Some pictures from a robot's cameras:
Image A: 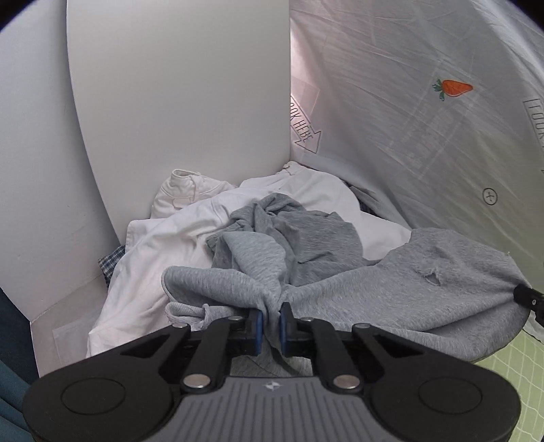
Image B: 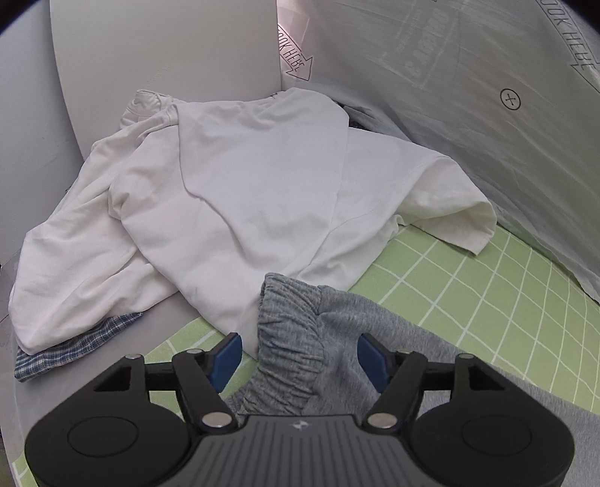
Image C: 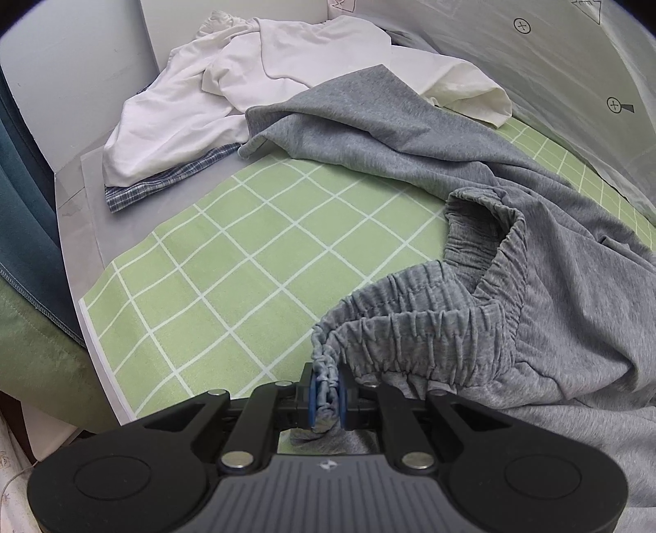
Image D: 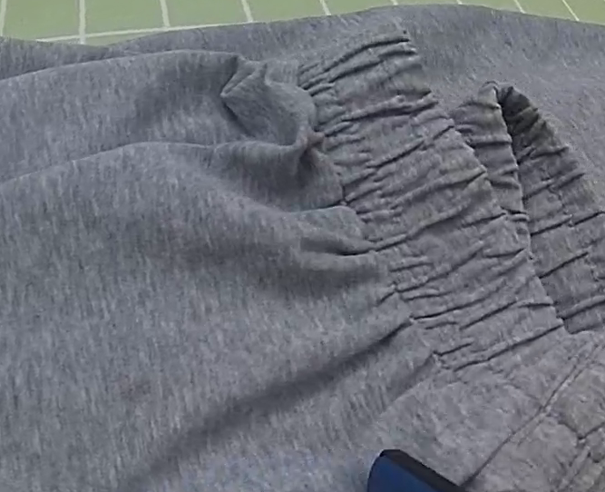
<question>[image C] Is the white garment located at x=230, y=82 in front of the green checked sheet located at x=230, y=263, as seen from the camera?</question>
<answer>no</answer>
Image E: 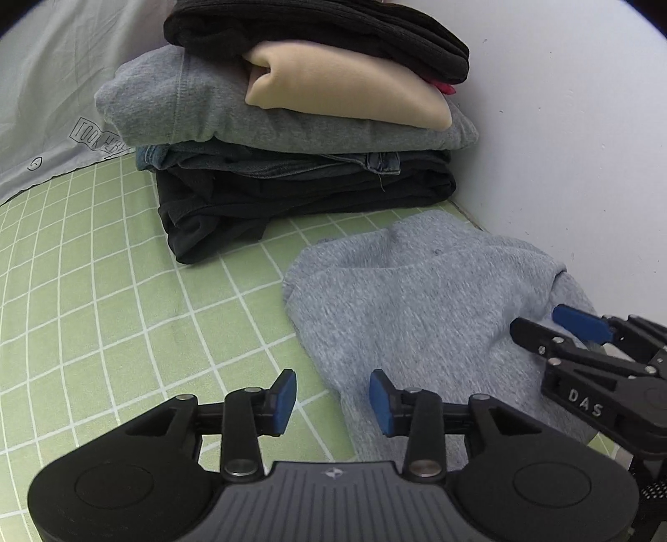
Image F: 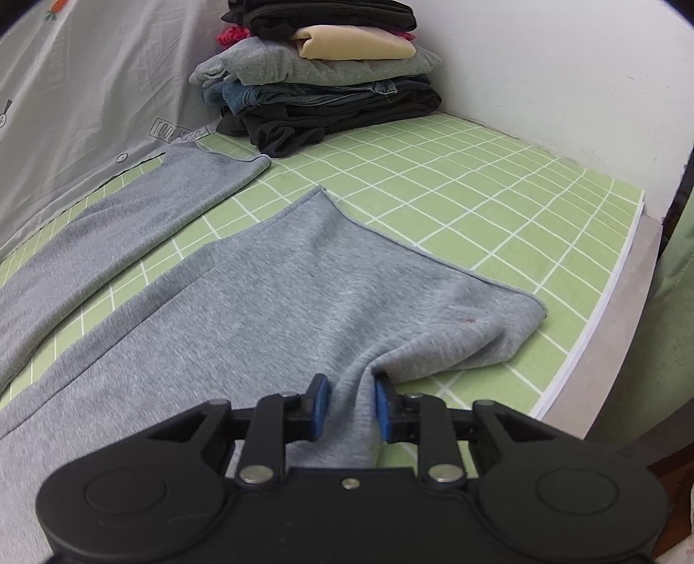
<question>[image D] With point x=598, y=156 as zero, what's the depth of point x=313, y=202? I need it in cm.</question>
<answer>Something like -5.6 cm.</answer>
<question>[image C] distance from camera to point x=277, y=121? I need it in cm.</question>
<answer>Somewhere near 27.2 cm.</answer>
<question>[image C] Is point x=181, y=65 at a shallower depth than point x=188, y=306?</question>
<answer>no</answer>
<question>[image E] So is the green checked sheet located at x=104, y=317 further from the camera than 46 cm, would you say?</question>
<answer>no</answer>
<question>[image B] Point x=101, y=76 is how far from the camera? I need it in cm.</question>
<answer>I'd say 25.0 cm.</answer>
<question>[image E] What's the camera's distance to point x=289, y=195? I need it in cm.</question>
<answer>Looks like 25.8 cm.</answer>
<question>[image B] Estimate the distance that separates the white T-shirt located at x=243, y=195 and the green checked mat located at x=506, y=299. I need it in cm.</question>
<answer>Roughly 29.8 cm in a straight line.</answer>
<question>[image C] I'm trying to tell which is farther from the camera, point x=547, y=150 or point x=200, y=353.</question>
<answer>Point x=547, y=150 is further away.</answer>
